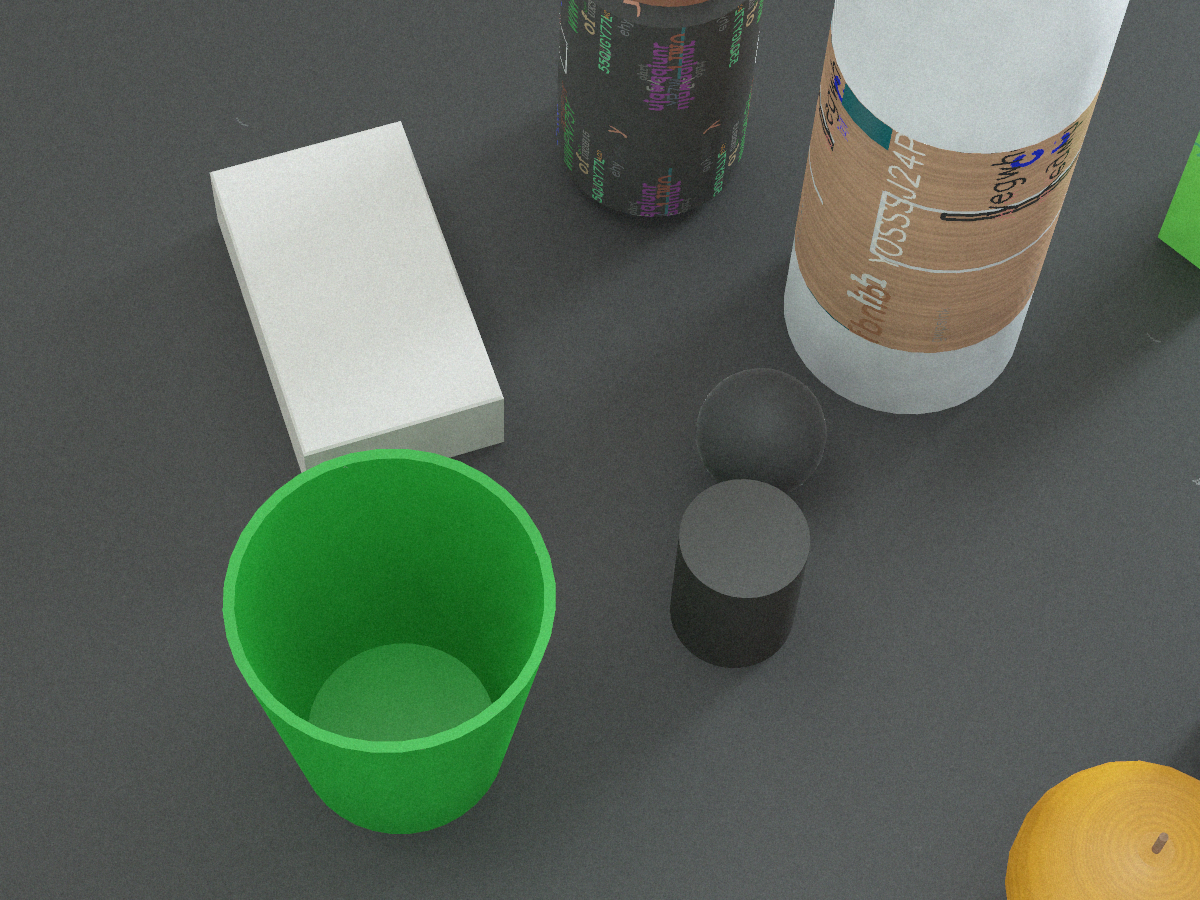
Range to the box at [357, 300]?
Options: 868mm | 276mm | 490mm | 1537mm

868mm

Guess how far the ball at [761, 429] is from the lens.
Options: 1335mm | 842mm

842mm

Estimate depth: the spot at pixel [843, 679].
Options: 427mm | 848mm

848mm

